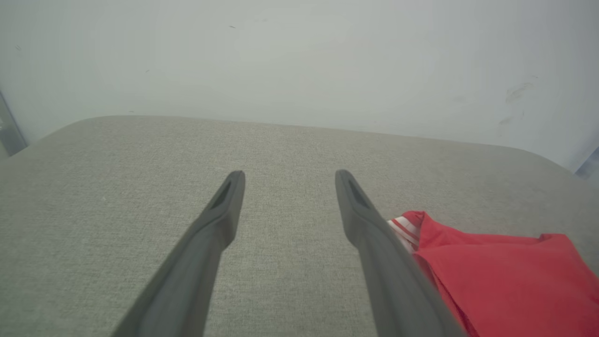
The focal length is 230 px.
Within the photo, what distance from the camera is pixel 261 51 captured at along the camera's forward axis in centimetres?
55.4

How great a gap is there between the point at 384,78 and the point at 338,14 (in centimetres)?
20.2

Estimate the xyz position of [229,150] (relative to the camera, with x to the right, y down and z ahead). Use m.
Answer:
(-0.106, -0.017, 0.350)

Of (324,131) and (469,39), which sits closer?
(324,131)

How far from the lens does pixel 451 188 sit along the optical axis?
13.23 inches

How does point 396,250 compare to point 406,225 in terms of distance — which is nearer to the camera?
point 396,250

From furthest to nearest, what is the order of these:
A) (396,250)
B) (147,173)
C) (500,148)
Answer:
(500,148) > (147,173) > (396,250)

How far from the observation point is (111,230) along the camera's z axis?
20.8 centimetres

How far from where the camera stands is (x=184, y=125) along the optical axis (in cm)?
41.9

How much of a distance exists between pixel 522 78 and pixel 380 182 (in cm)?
69.2

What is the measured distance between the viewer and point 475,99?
67.0 cm

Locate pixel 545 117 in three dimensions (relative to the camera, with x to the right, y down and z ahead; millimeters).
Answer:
(821, -144, 725)

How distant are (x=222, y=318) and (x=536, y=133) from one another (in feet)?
3.513

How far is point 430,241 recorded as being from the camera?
8.37 inches

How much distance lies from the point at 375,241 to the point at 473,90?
2.604ft

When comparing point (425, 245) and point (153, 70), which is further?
point (153, 70)

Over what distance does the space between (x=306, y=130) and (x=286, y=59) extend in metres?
0.224

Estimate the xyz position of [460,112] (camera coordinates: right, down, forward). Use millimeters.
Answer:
(488, -147, 688)

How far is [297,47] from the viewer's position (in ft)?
1.826

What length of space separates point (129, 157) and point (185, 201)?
12.8 centimetres

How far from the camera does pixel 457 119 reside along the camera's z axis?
2.293ft

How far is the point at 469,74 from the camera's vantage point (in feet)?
2.065

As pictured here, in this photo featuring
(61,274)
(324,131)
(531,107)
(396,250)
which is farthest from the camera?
(531,107)
